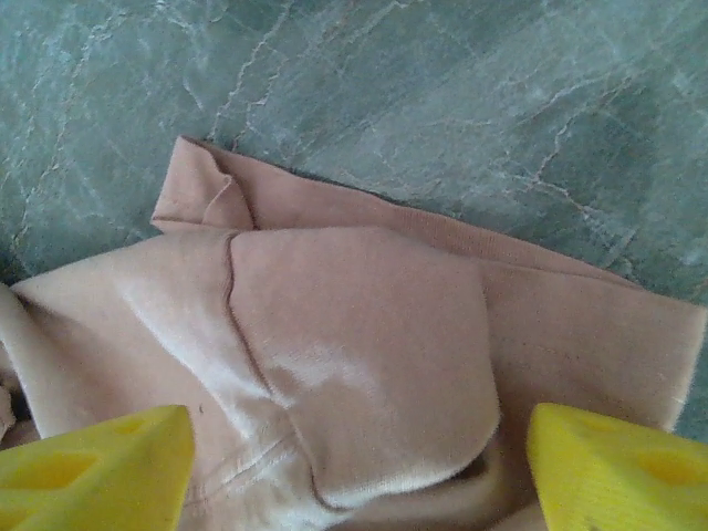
<question>What's the z-distance of the spot at pixel (388,75) from the camera? Round it. Don't use digits.</question>
<answer>eleven centimetres</answer>
<question>Estimate the distance that separates the spot at pixel (448,343) and the spot at pixel (170,196). Round it. Don't use digits.</question>
<answer>ten centimetres</answer>
<question>Would the spot at pixel (592,254) be more than 19 centimetres from the camera in this shot?</question>
<answer>no</answer>
